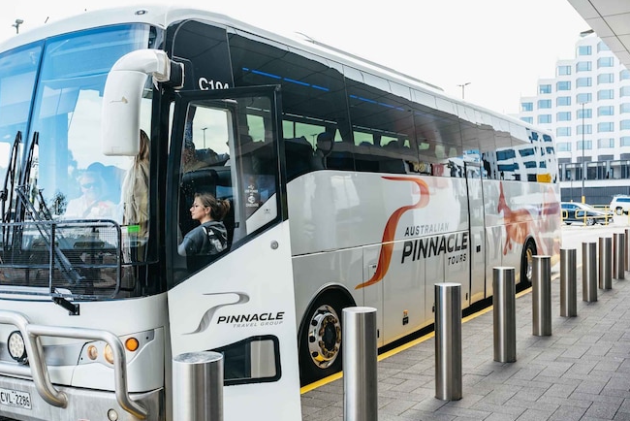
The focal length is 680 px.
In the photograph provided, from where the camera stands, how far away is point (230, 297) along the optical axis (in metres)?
5.05

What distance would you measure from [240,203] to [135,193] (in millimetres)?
825

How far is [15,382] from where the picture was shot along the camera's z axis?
5048 mm

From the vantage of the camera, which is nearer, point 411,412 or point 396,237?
point 411,412

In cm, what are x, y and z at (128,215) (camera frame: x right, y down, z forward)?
(-130, 4, 475)

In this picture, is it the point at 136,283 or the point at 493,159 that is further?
the point at 493,159

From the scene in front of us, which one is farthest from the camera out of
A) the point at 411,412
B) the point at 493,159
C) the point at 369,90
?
the point at 493,159

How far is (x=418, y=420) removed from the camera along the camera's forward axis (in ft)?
17.9

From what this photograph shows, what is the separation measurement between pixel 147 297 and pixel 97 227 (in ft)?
1.95

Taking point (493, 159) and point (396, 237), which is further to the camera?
point (493, 159)

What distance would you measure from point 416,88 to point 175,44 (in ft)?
15.7

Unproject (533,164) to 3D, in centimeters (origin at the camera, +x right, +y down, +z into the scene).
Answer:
(448, -94, 1379)

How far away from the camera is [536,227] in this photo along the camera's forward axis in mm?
13644

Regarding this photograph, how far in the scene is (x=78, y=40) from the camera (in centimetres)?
518

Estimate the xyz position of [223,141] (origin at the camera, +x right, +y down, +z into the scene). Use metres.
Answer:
(-0.70, -0.53, 5.22)

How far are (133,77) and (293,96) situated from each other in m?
2.37

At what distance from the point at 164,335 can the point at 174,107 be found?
1.65 m

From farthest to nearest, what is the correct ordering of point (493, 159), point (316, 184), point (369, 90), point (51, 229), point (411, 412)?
1. point (493, 159)
2. point (369, 90)
3. point (316, 184)
4. point (411, 412)
5. point (51, 229)

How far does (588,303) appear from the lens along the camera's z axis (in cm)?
1097

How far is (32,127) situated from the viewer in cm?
522

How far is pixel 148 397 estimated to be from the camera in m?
4.74

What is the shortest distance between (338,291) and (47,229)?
312 cm

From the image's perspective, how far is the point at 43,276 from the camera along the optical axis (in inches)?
195
